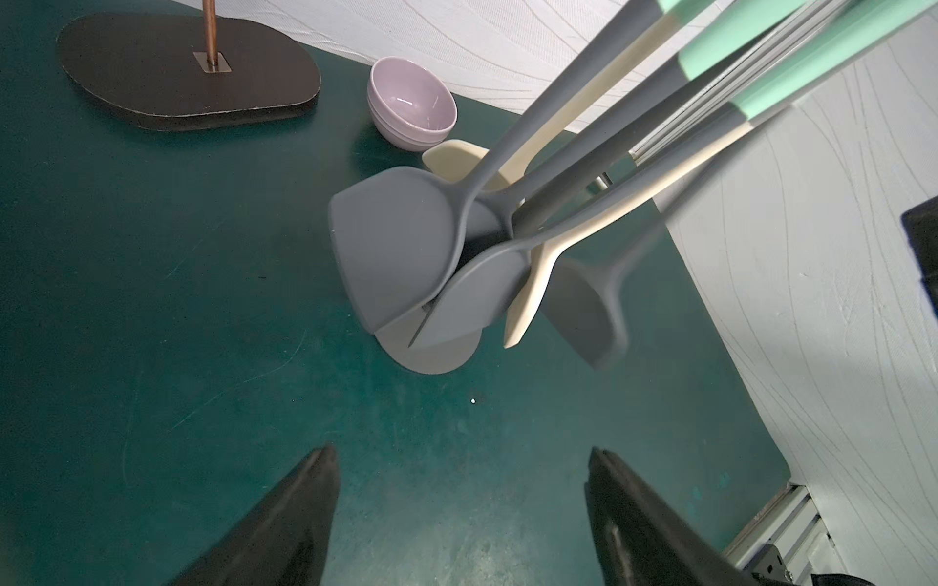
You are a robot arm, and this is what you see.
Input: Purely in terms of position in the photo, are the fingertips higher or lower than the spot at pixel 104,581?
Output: higher
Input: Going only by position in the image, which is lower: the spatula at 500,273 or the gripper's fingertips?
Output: the gripper's fingertips
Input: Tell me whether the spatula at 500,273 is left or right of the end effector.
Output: right
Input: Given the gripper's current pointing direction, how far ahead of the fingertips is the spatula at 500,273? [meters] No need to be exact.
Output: 0.10 meters
